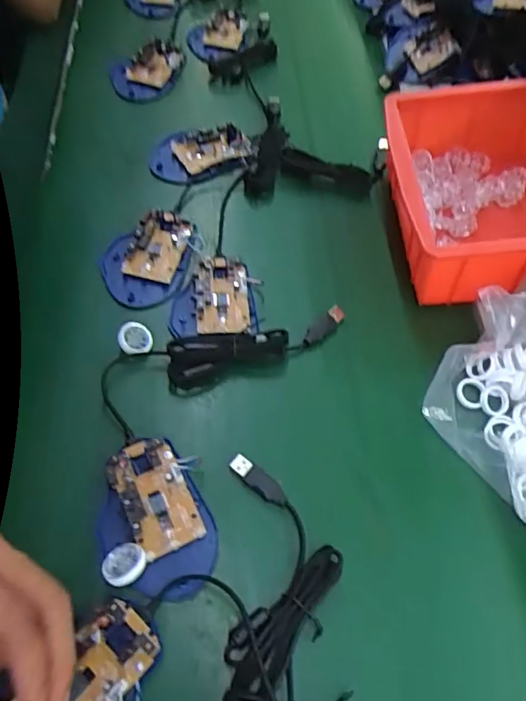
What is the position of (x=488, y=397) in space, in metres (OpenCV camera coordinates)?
(0.186, 0.039, 0.445)

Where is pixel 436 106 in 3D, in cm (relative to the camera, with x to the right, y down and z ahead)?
(17.1, -24.1, 53.4)

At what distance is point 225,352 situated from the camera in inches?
17.15

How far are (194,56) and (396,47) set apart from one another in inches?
10.38

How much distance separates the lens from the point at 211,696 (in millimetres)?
325

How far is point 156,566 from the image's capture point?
357mm

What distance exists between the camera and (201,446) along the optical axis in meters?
0.405

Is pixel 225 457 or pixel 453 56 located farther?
pixel 453 56

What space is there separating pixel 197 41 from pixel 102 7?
190 mm

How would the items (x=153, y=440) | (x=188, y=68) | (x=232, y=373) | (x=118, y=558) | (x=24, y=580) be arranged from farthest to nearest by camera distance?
(x=188, y=68) > (x=232, y=373) > (x=153, y=440) > (x=118, y=558) > (x=24, y=580)

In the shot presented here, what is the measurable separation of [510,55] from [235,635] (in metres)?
0.691

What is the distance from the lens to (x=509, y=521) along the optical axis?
39.1cm

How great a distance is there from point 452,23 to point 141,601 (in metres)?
0.722

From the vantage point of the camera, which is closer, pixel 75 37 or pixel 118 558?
pixel 118 558

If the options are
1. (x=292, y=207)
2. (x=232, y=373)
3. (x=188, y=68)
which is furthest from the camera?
(x=188, y=68)

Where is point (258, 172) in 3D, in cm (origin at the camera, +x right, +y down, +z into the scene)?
(-0.5, -18.6, 56.7)

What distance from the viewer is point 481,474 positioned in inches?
16.17

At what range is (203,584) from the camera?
360mm

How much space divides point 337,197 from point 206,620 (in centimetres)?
42.0

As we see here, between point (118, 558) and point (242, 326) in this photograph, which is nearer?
point (118, 558)

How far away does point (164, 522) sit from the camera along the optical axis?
366 millimetres

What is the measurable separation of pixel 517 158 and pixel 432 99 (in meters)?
0.117

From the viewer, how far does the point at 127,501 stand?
365 mm
